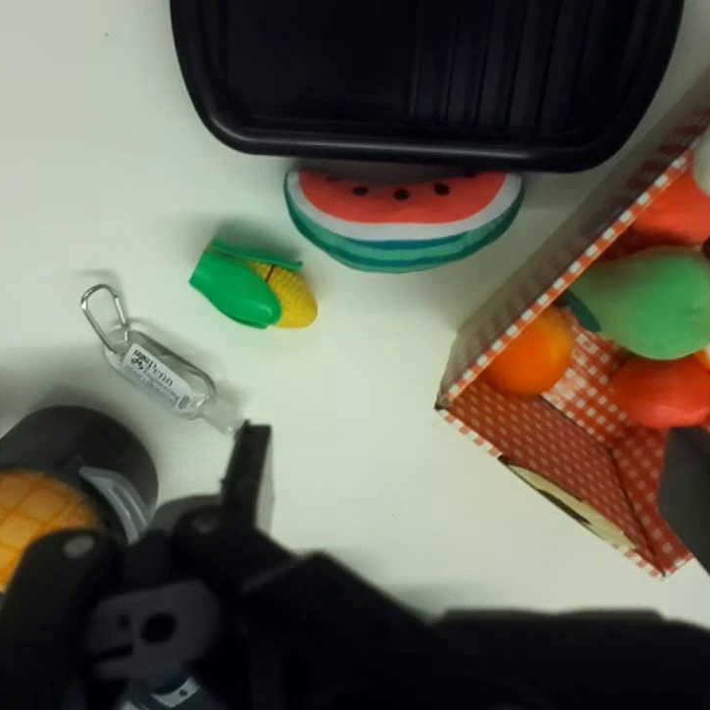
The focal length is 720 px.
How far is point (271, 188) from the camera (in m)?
0.43
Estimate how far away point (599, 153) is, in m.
0.39
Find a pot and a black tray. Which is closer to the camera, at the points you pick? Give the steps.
Pot: pixel (85, 435), depth ≈ 45.1 cm
Black tray: pixel (421, 79), depth ≈ 39.6 cm
Depths: 39.6 < 45.1
Closer: black tray
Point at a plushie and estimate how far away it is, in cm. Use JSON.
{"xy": [21, 517], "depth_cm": 41.6}
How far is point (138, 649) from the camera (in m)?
0.11
